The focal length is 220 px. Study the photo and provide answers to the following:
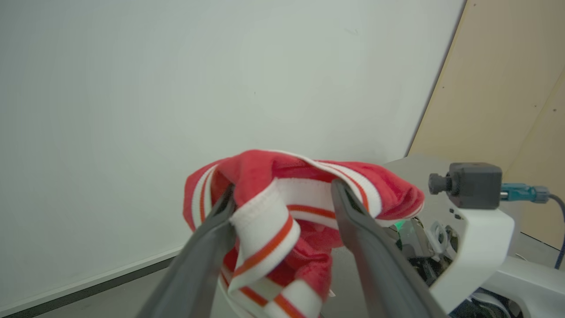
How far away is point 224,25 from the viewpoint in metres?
0.553

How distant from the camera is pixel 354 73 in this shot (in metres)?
0.947

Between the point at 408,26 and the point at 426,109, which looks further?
the point at 426,109

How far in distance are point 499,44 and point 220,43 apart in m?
1.554

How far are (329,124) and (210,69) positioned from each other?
1.900ft

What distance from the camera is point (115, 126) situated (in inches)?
19.47

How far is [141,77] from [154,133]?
139 millimetres

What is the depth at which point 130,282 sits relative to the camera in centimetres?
66.7

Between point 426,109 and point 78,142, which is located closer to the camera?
point 78,142

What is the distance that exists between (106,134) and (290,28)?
599mm

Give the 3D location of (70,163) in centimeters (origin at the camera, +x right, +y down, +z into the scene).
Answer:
(-48.3, -1.4, 46.5)

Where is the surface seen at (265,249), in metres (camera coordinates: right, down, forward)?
(-0.007, 0.032, 0.086)

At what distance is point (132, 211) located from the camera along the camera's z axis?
593mm

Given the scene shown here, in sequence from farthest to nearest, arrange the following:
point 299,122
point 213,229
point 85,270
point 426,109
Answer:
point 426,109 > point 299,122 > point 85,270 > point 213,229

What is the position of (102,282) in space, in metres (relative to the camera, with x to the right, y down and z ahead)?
(-0.539, 0.339, 0.612)

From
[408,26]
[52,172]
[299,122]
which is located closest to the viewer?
[52,172]

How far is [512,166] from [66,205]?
79.38 inches

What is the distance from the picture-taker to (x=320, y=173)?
106 mm

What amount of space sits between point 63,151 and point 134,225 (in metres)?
0.264

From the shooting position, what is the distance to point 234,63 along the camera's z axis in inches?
24.05

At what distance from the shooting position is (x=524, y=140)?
1.151 meters

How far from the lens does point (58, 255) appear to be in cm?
51.3

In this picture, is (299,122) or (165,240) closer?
(165,240)
